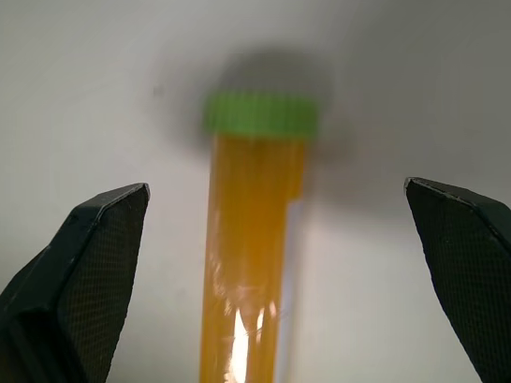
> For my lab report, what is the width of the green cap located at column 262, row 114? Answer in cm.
1.3 centimeters.
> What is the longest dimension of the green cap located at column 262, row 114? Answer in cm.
4.0 centimeters.
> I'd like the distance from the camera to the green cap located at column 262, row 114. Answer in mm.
105 millimeters.
